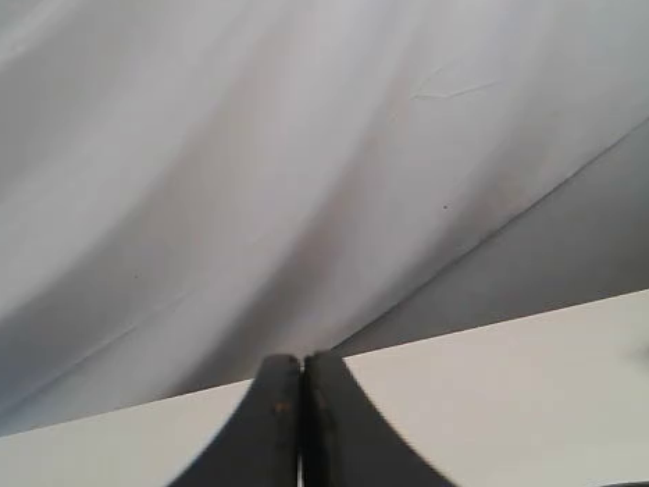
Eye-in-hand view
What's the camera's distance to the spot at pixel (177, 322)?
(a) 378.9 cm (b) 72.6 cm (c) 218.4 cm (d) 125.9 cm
b

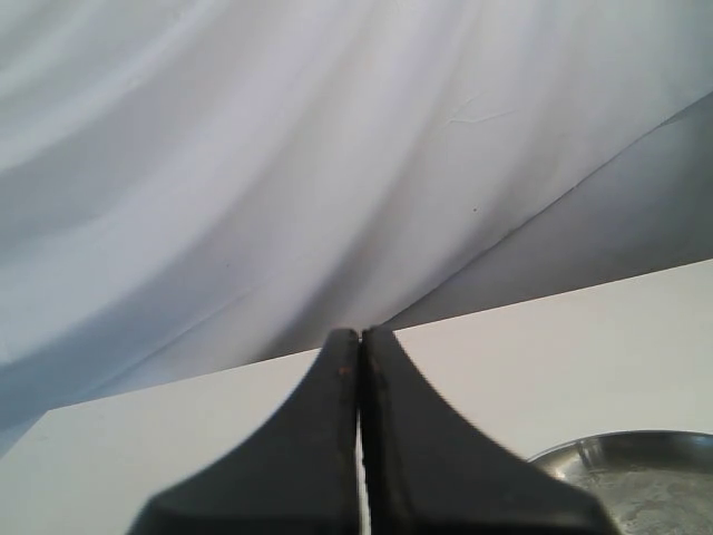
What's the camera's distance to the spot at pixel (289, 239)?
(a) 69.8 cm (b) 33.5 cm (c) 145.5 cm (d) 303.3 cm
a

